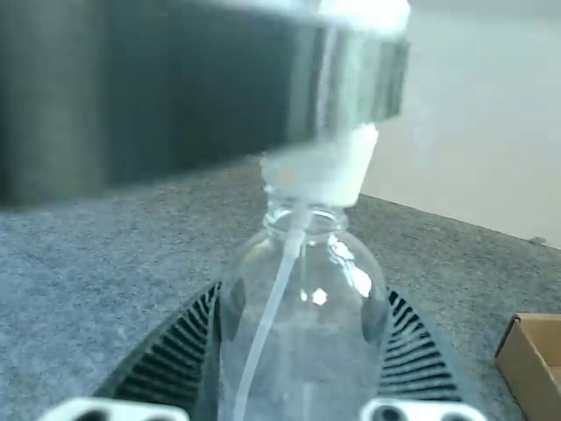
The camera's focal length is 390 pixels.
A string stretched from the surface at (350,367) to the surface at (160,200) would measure 37.5 cm.
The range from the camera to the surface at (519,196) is 39.0 cm.
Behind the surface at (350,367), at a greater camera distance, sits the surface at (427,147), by 32.3 cm.
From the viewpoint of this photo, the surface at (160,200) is 43.2 cm away.
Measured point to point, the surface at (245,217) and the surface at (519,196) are 27.3 cm apart.
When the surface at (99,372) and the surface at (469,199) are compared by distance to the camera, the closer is the surface at (99,372).
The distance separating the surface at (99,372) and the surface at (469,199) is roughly 36.6 cm.
